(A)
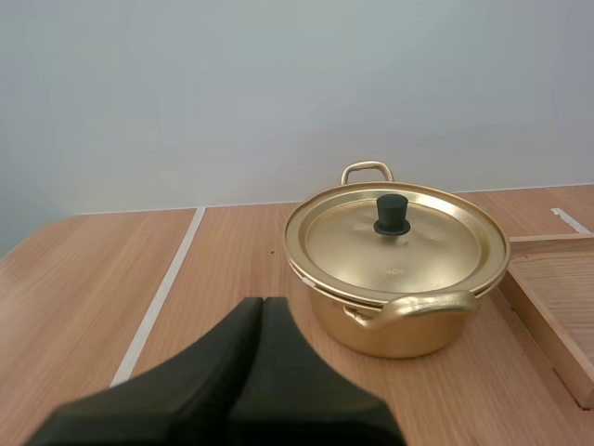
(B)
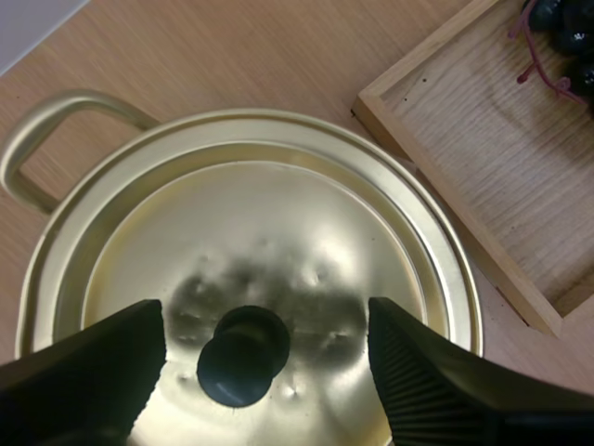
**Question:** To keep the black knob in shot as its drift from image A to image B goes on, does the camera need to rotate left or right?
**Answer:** left

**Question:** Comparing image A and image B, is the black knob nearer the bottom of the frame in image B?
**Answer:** yes

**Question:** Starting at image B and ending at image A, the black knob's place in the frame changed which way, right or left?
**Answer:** right

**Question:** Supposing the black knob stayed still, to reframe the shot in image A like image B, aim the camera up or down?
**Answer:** up

